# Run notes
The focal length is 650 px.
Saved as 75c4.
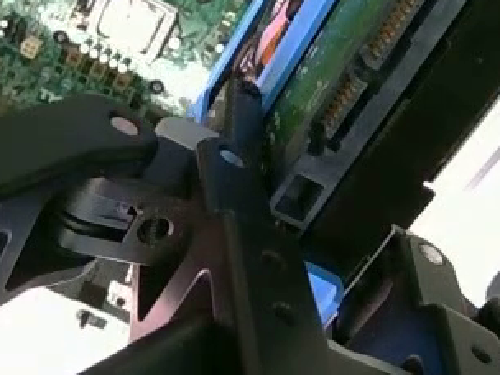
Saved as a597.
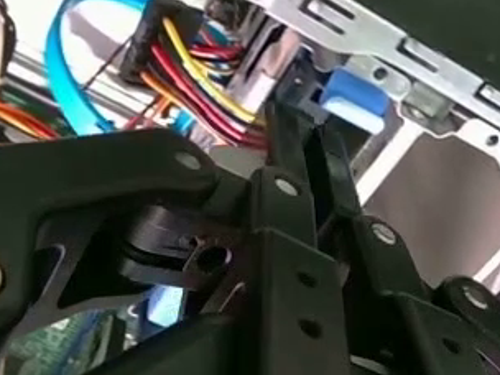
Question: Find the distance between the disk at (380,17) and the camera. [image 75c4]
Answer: 114 millimetres

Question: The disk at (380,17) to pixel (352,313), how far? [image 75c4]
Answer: 56 millimetres

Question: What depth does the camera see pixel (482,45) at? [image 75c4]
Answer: 111 millimetres

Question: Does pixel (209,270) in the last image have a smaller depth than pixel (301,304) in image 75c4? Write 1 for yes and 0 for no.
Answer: 0

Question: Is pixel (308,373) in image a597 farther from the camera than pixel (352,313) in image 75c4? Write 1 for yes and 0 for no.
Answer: 0

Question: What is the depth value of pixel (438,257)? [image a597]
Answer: 228 millimetres

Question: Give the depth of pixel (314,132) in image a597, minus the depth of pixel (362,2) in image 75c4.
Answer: 30 millimetres

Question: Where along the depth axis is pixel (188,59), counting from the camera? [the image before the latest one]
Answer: 461 millimetres

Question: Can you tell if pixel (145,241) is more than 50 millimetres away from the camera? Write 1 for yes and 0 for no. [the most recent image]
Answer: 1

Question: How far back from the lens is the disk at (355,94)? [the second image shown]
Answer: 160 millimetres

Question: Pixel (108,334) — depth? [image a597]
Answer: 353 millimetres

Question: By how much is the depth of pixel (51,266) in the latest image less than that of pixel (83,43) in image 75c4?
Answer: 359 millimetres

